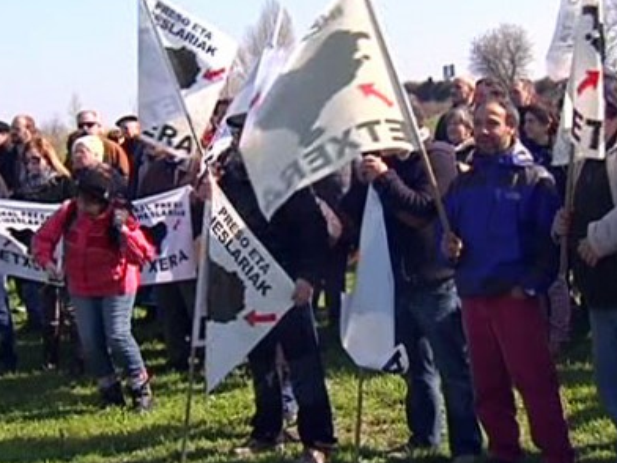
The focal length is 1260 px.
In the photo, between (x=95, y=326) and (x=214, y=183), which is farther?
(x=95, y=326)

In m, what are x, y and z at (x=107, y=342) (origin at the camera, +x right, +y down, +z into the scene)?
(-1.41, 0.78, 8.93)

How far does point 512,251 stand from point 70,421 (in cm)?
400

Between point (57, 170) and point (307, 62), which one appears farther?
point (57, 170)

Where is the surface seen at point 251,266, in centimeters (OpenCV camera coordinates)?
(-32, 20, 705)

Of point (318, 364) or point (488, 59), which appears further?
point (488, 59)

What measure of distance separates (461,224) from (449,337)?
2.63 ft

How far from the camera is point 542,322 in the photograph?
20.3 ft

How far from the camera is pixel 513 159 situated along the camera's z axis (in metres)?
6.13

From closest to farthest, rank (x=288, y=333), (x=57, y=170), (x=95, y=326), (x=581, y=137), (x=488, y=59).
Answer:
(x=581, y=137) < (x=288, y=333) < (x=95, y=326) < (x=57, y=170) < (x=488, y=59)

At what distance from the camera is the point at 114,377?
9.13m

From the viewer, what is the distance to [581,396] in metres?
8.09

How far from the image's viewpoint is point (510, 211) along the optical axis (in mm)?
6073

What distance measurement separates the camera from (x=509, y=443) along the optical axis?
6.55 m

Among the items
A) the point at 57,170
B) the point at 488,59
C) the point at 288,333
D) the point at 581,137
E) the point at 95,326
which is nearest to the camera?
the point at 581,137

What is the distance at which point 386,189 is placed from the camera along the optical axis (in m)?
6.53

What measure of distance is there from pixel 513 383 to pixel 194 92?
2750 mm

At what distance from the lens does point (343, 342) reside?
21.9ft

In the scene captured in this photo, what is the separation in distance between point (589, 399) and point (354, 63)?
10.8ft

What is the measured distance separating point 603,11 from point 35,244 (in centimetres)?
459

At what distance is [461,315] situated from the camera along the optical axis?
6.63 metres

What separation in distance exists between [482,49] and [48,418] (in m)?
28.4

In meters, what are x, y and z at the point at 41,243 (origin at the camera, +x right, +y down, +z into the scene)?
(-1.86, 0.08, 8.89)
